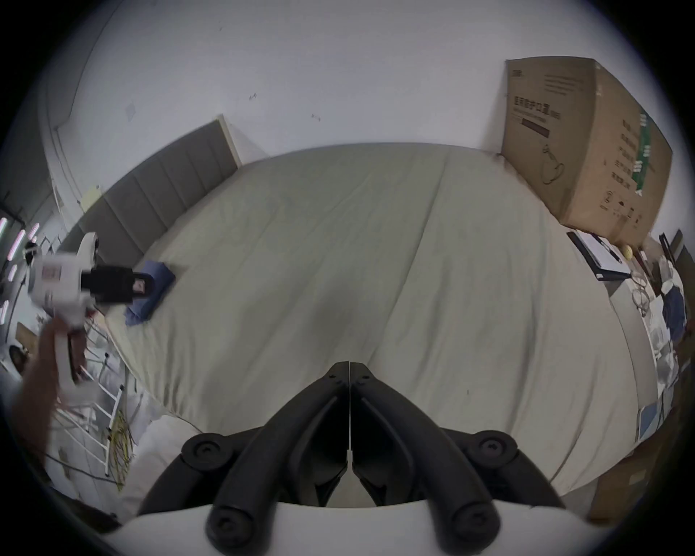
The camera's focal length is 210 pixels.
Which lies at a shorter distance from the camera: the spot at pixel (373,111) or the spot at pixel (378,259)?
the spot at pixel (378,259)
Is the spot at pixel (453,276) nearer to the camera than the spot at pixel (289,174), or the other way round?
the spot at pixel (453,276)
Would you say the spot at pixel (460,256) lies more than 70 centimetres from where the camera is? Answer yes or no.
no
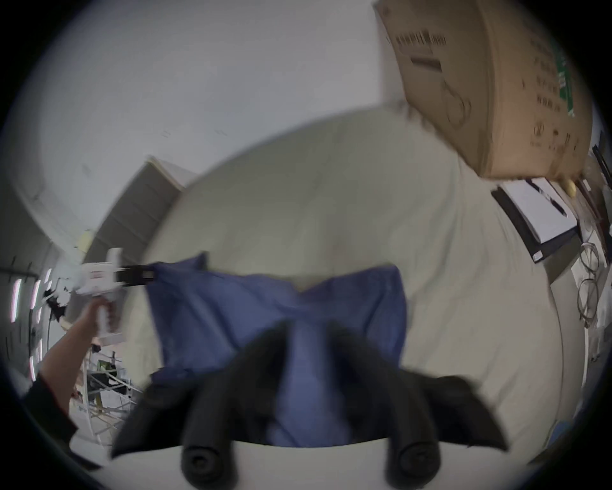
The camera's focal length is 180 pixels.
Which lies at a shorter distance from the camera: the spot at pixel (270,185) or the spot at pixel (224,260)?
the spot at pixel (224,260)
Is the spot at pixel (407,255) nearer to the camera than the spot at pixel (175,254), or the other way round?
the spot at pixel (407,255)
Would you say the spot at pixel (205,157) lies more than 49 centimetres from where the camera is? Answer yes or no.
yes
